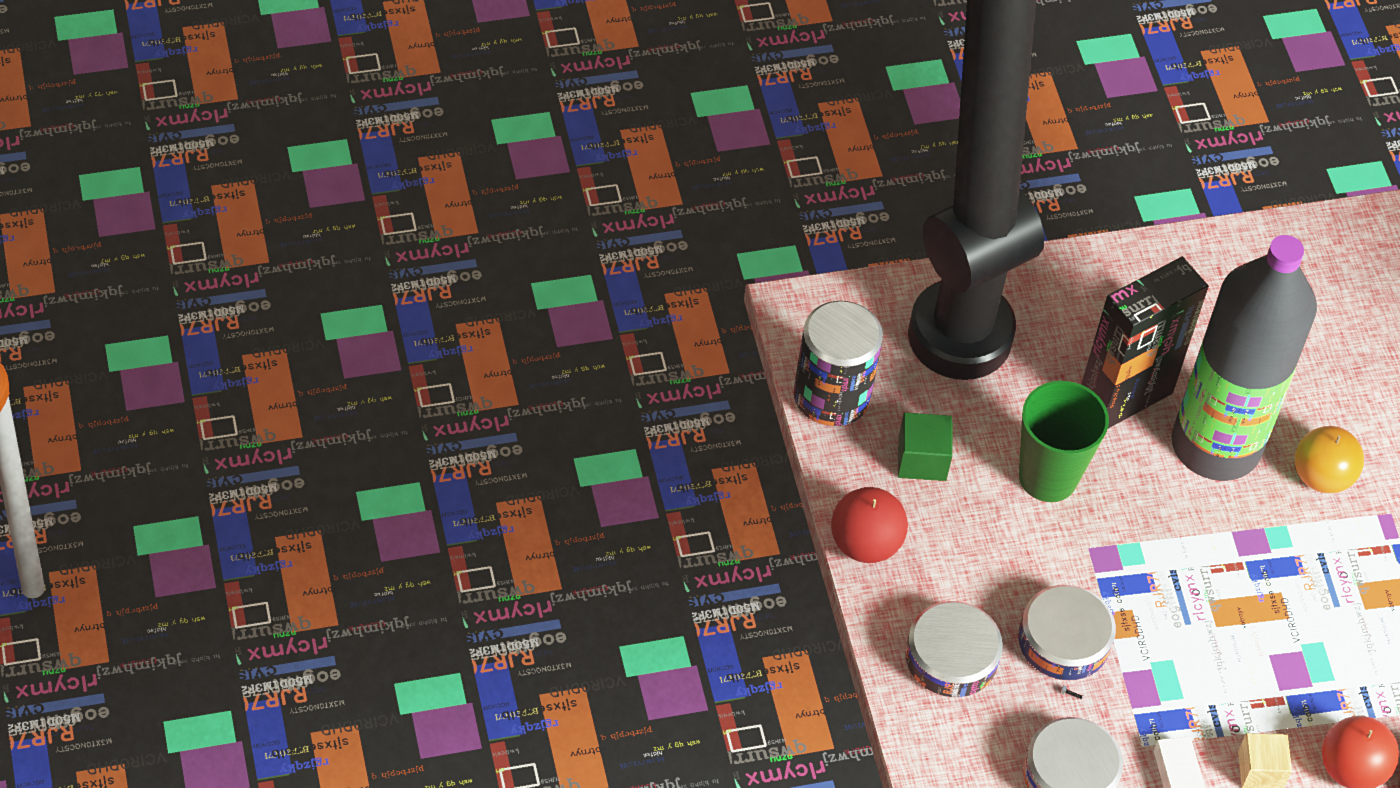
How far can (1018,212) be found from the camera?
9.920 feet

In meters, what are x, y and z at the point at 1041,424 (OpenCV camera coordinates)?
(0.320, 0.029, 3.080)

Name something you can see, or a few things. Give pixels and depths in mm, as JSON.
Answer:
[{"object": "bottle", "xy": [1245, 364], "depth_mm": 2959}]

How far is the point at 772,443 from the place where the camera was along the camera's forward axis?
166.11 inches

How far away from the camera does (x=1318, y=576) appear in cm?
306.3

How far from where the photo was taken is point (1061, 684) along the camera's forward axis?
117.31 inches

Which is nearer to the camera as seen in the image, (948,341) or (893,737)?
(893,737)

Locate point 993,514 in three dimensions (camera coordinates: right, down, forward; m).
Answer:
(0.275, 0.113, 3.077)

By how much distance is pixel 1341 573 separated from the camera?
3.066 meters

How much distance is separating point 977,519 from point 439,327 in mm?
1368

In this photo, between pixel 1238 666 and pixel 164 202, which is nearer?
pixel 1238 666

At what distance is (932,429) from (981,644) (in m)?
0.226

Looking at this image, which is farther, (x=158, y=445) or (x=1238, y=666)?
(x=158, y=445)

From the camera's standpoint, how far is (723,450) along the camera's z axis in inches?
165.67

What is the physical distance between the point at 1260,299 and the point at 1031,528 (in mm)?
324

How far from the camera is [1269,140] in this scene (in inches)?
179.38

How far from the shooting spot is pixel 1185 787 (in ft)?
9.530

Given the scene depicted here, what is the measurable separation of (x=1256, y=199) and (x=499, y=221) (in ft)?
3.397
